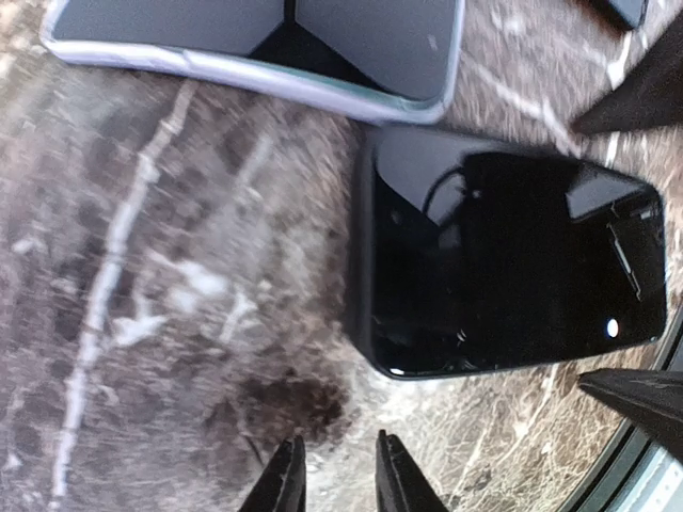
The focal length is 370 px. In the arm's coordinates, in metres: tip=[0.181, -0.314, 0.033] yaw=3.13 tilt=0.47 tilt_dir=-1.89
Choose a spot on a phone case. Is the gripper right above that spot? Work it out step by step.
Phone case: pixel (257, 75)
Going straight down, the gripper lands at: (331, 421)
Error right in the image ≈ -0.022 m
Error up in the image ≈ 0.109 m
Image right, in the arm's axes = (cos(yaw), sin(yaw)) = (cos(3.13), sin(3.13)) = (-1.000, 0.012)
Image up, in the arm's axes = (-sin(yaw), cos(yaw)) = (-0.012, -1.000)
Move = error right * image right + error up * image up = -0.022 * (-1.000, 0.012) + 0.109 * (-0.012, -1.000) = (0.021, -0.109) m
Target = tip + move = (0.181, -0.314) + (0.021, -0.109) = (0.202, -0.423) m
Length of the move = sqrt(0.021^2 + (-0.109)^2) = 0.111 m
Lined up (within 0.02 m)? 0.111 >= 0.02, so no
